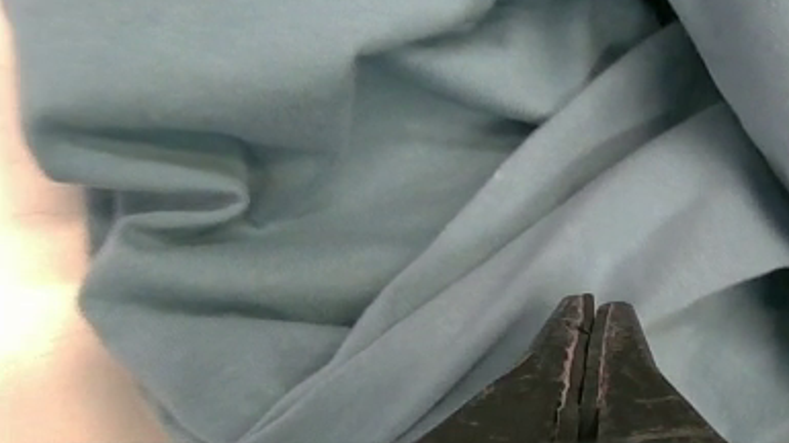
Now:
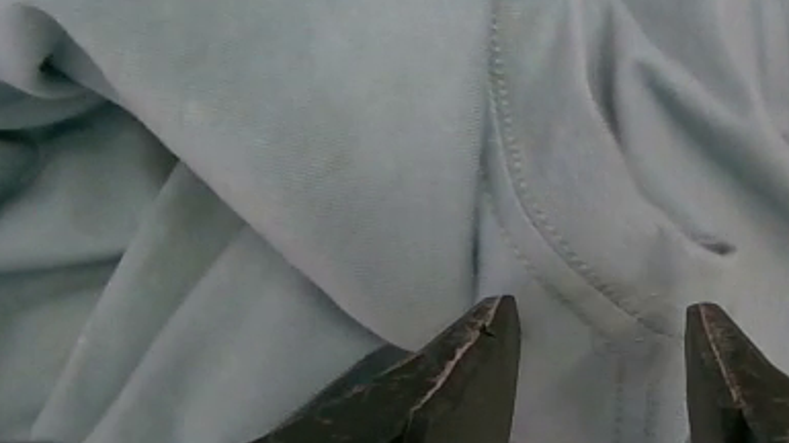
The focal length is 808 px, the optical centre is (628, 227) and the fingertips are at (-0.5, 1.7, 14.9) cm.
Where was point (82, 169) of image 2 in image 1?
[537, 37]
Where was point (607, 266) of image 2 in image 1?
out of view
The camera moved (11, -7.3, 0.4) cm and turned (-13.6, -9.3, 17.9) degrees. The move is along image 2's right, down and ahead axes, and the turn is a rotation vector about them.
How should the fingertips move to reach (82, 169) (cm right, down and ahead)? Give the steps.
Same point in image 1: (537, 37)
Lens distortion: small
With the camera's turn undone = (537, 37) rotated by (13.6, 9.3, -17.9) degrees = (576, -155)
Parallax in x = 576 − 82 = 494 px
Pixels from centre = 576 − 628 = -52 px
Depth = (focal length × move right − pixels from centre × move ahead) ÷ parallax = (808 × 11 − (-52) × 0.4) ÷ 494 = (8888 − (-20.8)) ÷ 494 = 8908.8 ÷ 494 = 18.0 cm
Right of the camera = (x − centre x) × depth ÷ focal length = (82 − 628) × 18.0 ÷ 808 = -12.2 cm
Down from the camera = (y − centre y) × depth ÷ focal length = (169 − 227) × 18.0 ÷ 808 = -1.3 cm
From the fingertips = (right, down, depth) − fingertips = (-12.2, -1.3, 18.0) − (-0.5, 1.7, 14.9) = (-11.7, -3.0, 3.1) cm
Would the fingertips close on that exact spot? no
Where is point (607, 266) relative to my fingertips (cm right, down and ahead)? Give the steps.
Same point in image 1: out of view, so can't triangulate
Estimated depth ≈ 15.8 cm
Right of the camera = (x − centre x) × depth ÷ focal length = (607 − 628) × 15.8 ÷ 808 = -0.4 cm
Down from the camera = (y − centre y) × depth ÷ focal length = (266 − 227) × 15.8 ÷ 808 = 0.8 cm
From the fingertips = (right, down, depth) − fingertips = (-0.4, 0.8, 15.8) − (-0.5, 1.7, 14.9) = (0.1, -0.9, 0.9) cm
Would the fingertips close on that exact spot? maybe
